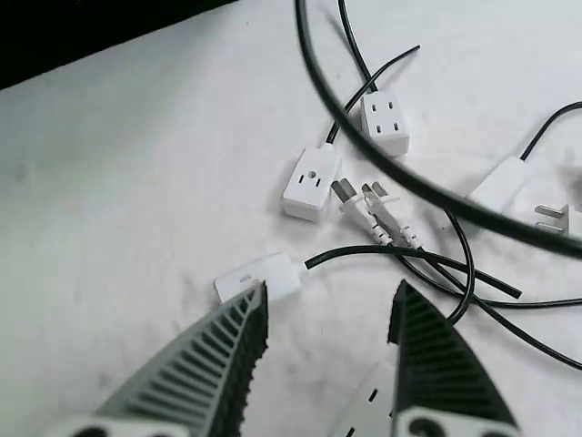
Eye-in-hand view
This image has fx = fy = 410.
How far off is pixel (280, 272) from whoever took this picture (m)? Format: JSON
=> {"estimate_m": 0.249}
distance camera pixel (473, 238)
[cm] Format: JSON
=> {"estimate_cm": 26.1}
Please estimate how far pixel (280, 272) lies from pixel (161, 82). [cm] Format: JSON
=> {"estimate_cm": 22.7}
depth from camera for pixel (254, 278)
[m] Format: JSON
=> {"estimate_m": 0.249}
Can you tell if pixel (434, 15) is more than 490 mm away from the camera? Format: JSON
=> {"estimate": false}
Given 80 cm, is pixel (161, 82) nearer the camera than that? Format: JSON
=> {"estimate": true}
